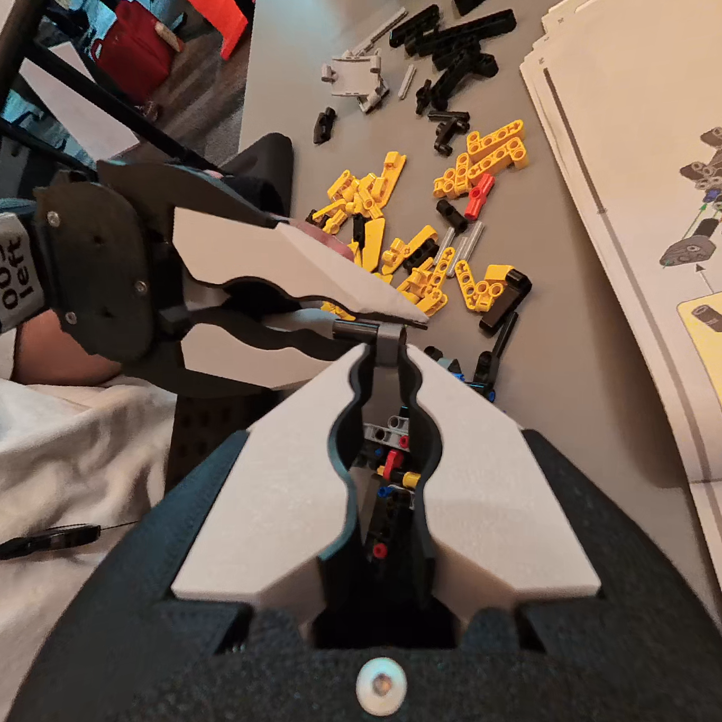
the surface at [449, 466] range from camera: 83 mm.
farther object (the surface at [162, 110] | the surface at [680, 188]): The surface at [162, 110].
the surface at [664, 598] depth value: 57 mm.
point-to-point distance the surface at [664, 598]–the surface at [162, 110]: 3177 mm.
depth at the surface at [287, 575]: 64 mm.
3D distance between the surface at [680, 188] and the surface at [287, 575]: 207 mm.
